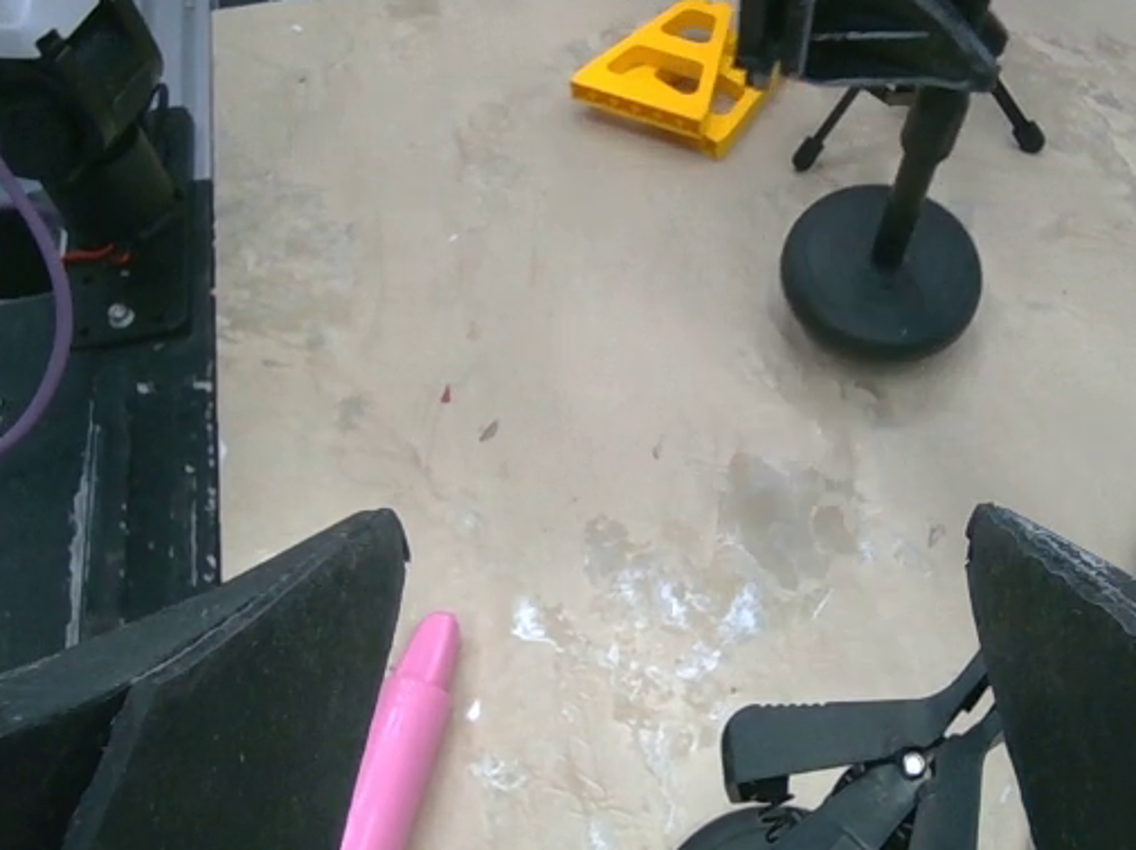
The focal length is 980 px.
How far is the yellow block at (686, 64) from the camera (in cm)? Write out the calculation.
Actual size ~ 10.1 cm
Edge pixels: (626, 39), (762, 97)
Apparent size = sqrt((762 - 626)**2 + (97 - 39)**2) = 148 px
Depth = focal length * actual size / apparent size = 980 * 10.1 / 148 = 66.9 cm
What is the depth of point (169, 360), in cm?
54.4
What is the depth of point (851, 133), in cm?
66.2
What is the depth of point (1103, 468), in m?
0.52
